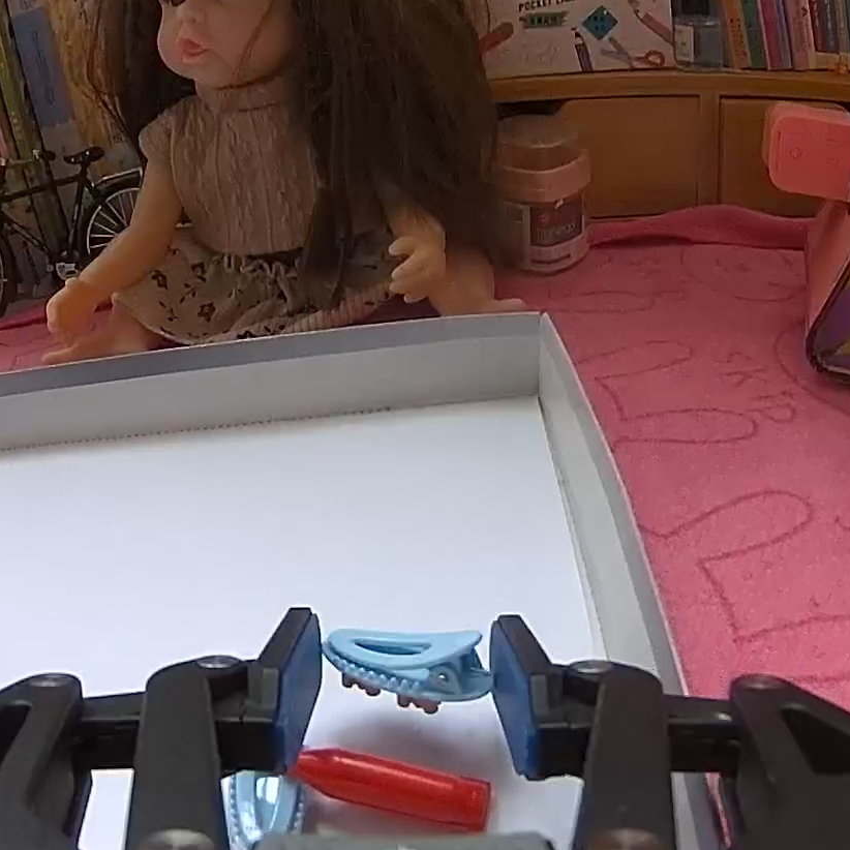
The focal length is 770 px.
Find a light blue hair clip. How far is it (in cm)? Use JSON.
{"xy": [421, 669], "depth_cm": 13.8}
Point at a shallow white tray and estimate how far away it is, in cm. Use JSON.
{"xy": [111, 519], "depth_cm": 25.4}
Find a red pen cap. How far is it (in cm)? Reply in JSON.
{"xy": [352, 777], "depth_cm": 15.2}
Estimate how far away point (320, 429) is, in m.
0.281
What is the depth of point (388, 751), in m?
0.172
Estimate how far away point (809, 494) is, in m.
0.226
